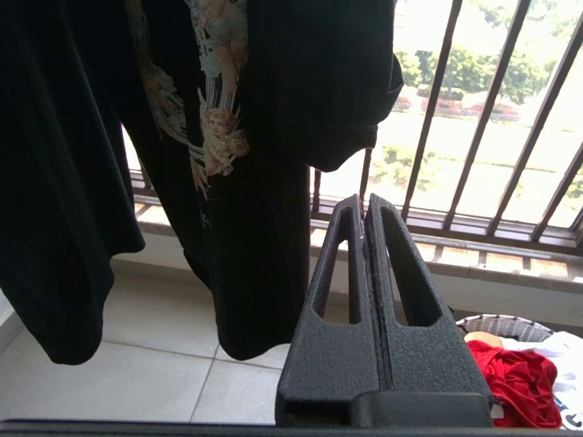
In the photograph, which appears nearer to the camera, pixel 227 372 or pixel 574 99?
pixel 574 99

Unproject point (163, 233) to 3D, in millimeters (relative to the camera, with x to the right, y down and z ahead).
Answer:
(-378, 46, 1221)

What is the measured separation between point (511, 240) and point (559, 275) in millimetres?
160

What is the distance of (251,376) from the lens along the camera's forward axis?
1139 mm

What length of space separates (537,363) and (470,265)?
0.412 m

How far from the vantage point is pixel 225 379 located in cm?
113.3

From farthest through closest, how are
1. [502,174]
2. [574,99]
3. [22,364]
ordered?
[22,364] > [502,174] > [574,99]

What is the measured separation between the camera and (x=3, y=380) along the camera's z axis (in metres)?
1.147

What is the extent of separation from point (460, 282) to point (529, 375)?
0.445 metres

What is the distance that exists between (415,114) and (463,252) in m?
0.438

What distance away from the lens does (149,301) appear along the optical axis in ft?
4.325

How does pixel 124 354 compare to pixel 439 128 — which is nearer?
pixel 439 128

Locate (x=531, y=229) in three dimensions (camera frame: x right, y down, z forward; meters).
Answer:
(0.695, 0.030, 1.086)

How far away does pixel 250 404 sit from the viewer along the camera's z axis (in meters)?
1.079

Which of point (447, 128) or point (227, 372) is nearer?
point (447, 128)

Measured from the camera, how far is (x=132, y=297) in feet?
4.366

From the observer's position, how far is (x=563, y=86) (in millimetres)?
818

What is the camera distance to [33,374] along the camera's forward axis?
3.802ft

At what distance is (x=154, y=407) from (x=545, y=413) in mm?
935

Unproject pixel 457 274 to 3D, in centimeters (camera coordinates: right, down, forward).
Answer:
(47.3, 16.0, 108.8)

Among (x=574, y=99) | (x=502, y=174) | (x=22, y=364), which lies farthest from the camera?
(x=22, y=364)

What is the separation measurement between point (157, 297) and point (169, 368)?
25.5 centimetres

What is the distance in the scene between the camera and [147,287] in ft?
4.450
